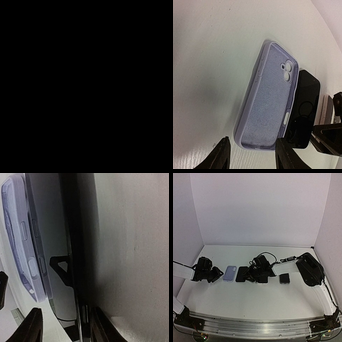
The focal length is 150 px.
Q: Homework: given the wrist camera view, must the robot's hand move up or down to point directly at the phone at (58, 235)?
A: Up
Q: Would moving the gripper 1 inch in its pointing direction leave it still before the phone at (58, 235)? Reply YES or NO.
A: NO
